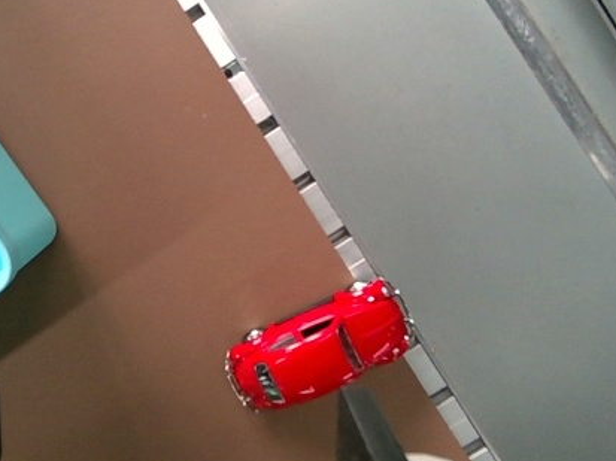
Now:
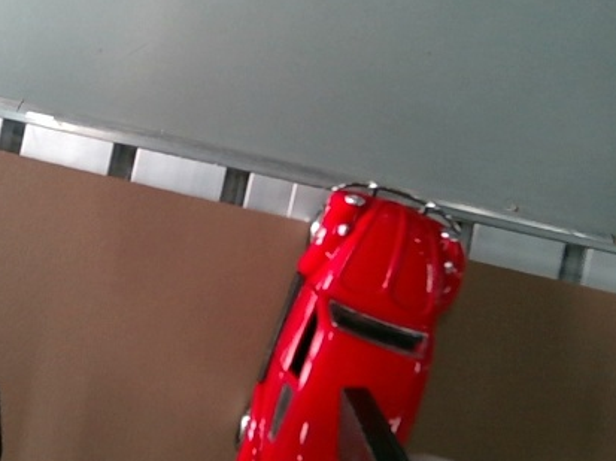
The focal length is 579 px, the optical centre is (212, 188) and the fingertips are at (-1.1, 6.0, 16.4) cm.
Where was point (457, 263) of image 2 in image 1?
[399, 352]
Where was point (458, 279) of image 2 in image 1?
[393, 359]
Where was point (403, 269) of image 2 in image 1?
[379, 335]
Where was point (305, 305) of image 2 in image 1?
[328, 311]
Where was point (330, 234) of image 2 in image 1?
[363, 296]
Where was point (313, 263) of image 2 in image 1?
[345, 299]
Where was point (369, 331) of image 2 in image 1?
[346, 346]
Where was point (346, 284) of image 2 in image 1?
[353, 321]
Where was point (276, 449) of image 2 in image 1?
[265, 356]
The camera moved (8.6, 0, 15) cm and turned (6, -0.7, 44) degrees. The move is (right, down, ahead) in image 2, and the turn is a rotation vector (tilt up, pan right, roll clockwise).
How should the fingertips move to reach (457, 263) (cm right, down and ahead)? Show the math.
Match in image 1: (399, 352)
Lens distortion: small
Corrected for the turn = (399, 352) rotated by (-6, 0.7, -44) degrees = (496, 229)
Shift in x = 496 − 457 = 39 px
Pixels from centre = 496 − 212 = 284 px
Depth = (focal length × move right − pixels from centre × move ahead) / shift = (579 × 8.6 − 284 × 15) / 39 = (4979.4 − 4260) / 39 = 719.4 / 39 = 18.4 cm
Right of the camera = (x − centre x) × depth / focal length = (457 − 212) × 18.4 / 579 = 7.8 cm
Down from the camera = (y − centre y) × depth / focal length = (263 − 188) × 18.4 / 579 = 2.4 cm
From the fingertips = (right, down, depth) − fingertips = (7.8, 2.4, 18.4) − (-1.1, 6.0, 16.4) = (8.9, -3.6, 2.0) cm
Would closing now pinch that exact spot? no
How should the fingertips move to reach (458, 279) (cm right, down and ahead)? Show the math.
Match in image 1: (393, 359)
Lens distortion: small
Corrected for the turn = (393, 359) rotated by (-6, 0.7, -44) degrees = (497, 238)
Shift in y = 238 − 279 = -41 px
Pixels from centre = 238 − 188 = 50 px
Depth = (focal length × move down − pixels from centre × move ahead) / shift = (579 × 0 − 50 × 15) / (-41) = (0 − 750) / (-41) = -750 / (-41) = 18.3 cm
Right of the camera = (x − centre x) × depth / focal length = (458 − 212) × 18.3 / 579 = 7.8 cm
Down from the camera = (y − centre y) × depth / focal length = (279 − 188) × 18.3 / 579 = 2.9 cm
From the fingertips = (right, down, depth) − fingertips = (7.8, 2.9, 18.3) − (-1.1, 6.0, 16.4) = (8.9, -3.1, 1.9) cm
Would closing now pinch that exact spot? no
